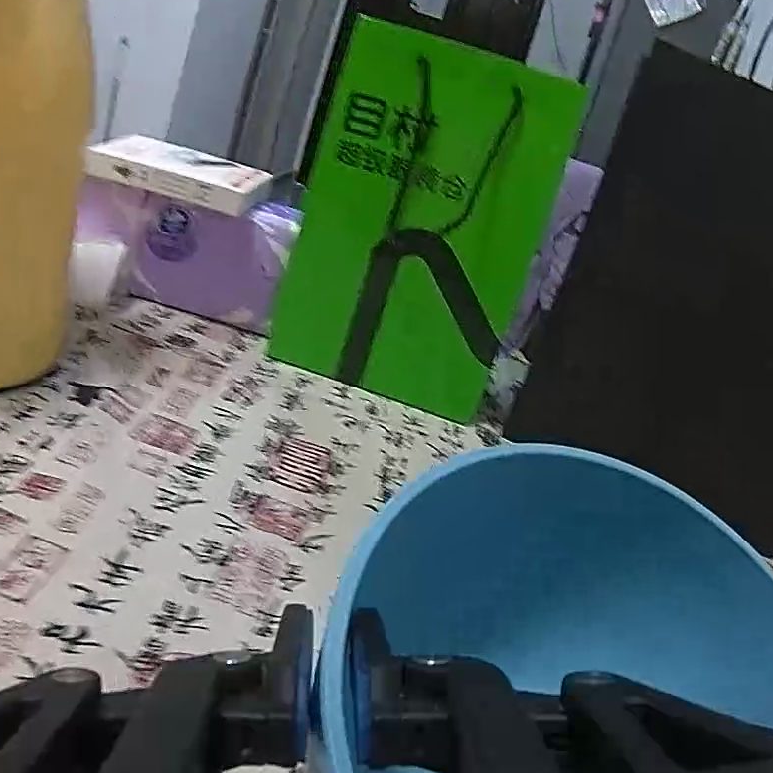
Operator: How wide is the green paper bag at column 444, row 144 from the gripper's point of view, in centimeters? Roughly is fine. Reply in plain English.
Robot: I'd estimate 18 cm.
Operator: The blue bowl at column 543, row 561 and the black bag at column 753, row 252: which of them is farther from the lens? Reply in plain English.
Robot: The black bag is deeper.
